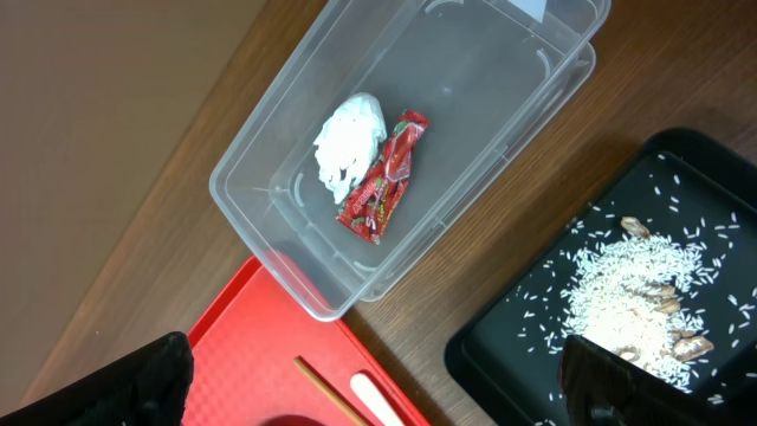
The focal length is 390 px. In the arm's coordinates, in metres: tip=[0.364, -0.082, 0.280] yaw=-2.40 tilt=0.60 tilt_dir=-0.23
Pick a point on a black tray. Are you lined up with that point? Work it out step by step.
Black tray: pixel (505, 374)
Spot straight below the gripper: (486, 265)
Offset right in the image ~ 0.017 m
Offset up in the image ~ -0.100 m
Image right, in the arm's axes = (cos(yaw), sin(yaw)) = (cos(-2.40), sin(-2.40)) = (-0.737, -0.675)
Image up, in the arm's axes = (-sin(yaw), cos(yaw)) = (0.675, -0.737)
Move = offset right * image right + offset up * image up = 0.017 * (-0.737, -0.675) + (-0.100) * (0.675, -0.737) = (-0.080, 0.062) m
Goal = tip + move = (0.364, -0.082) + (-0.080, 0.062) = (0.284, -0.020) m
Distance to move = sqrt((-0.080)**2 + 0.062**2) = 0.101 m
Lined up (within 0.02 m)? 0.101 >= 0.02, so no
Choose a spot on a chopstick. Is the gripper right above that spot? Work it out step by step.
Chopstick: pixel (340, 402)
Spot straight below the gripper: (486, 265)
Offset right in the image ~ -0.152 m
Offset up in the image ~ -0.152 m
Image right, in the arm's axes = (cos(yaw), sin(yaw)) = (cos(-2.40), sin(-2.40)) = (-0.737, -0.675)
Image up, in the arm's axes = (-sin(yaw), cos(yaw)) = (0.675, -0.737)
Move = offset right * image right + offset up * image up = -0.152 * (-0.737, -0.675) + (-0.152) * (0.675, -0.737) = (0.009, 0.215) m
Goal = tip + move = (0.364, -0.082) + (0.009, 0.215) = (0.373, 0.133) m
Distance to move = sqrt(0.009**2 + 0.215**2) = 0.215 m
Lined up (within 0.02 m)? 0.215 >= 0.02, so no
